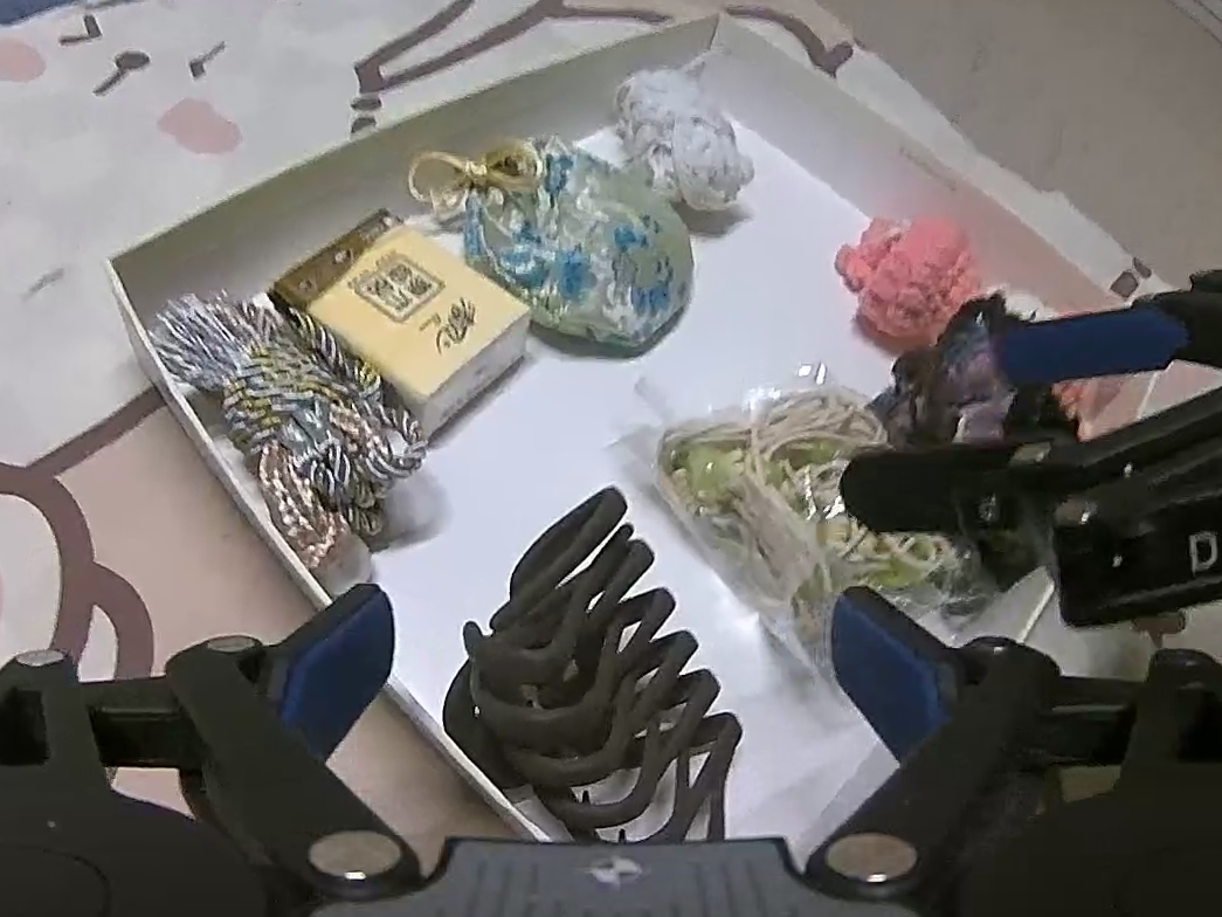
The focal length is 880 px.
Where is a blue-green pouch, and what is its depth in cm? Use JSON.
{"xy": [581, 259], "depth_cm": 30.0}
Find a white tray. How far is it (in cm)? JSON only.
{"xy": [230, 235], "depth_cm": 27.3}
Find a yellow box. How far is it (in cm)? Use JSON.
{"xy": [418, 317], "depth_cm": 27.9}
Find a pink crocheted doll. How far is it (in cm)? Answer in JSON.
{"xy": [909, 270], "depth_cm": 32.8}
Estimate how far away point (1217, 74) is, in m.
0.76
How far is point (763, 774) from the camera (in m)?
0.24
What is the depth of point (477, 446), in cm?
28.5
